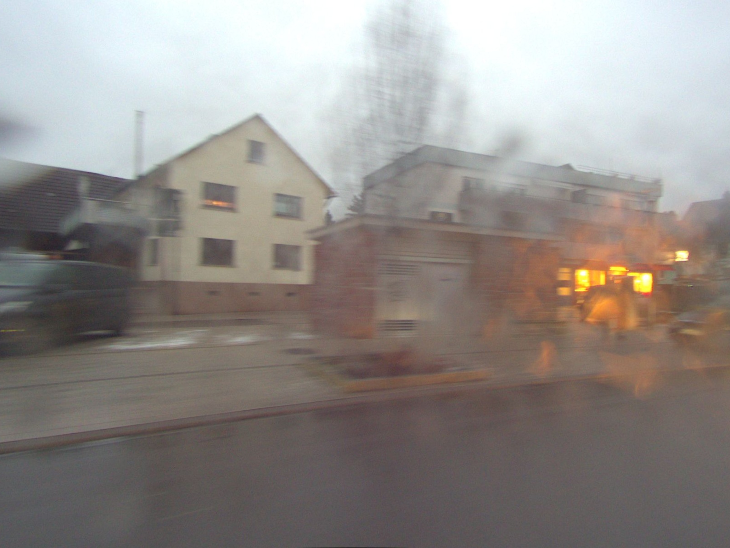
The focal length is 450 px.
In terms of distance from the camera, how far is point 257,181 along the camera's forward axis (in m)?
23.7

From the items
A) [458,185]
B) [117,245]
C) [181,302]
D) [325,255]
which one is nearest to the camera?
[325,255]

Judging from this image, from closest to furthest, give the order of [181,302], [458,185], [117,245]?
[181,302] → [117,245] → [458,185]

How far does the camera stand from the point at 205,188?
2211cm

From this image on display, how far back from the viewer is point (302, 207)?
25.4 m

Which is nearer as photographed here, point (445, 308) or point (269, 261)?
point (445, 308)

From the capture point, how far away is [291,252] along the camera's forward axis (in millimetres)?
23143

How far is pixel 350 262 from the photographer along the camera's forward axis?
1185 cm

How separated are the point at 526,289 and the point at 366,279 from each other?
5181mm

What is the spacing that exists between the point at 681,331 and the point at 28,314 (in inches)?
572

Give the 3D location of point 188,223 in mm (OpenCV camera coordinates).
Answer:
(-8547, -2318, 21556)

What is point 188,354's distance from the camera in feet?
26.8

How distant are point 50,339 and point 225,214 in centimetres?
1348

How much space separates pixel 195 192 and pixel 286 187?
500 cm

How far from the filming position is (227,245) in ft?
75.0

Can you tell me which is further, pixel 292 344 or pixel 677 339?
pixel 677 339

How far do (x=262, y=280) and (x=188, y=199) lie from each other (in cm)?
535

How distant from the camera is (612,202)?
37524 mm

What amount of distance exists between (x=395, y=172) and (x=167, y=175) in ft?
55.6

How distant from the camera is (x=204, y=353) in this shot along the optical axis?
822cm

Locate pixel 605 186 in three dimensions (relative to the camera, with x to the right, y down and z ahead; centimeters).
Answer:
(1963, -686, 3714)

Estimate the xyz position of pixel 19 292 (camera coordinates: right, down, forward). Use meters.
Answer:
(-6.33, 0.34, 8.13)

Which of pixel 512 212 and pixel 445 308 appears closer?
pixel 445 308
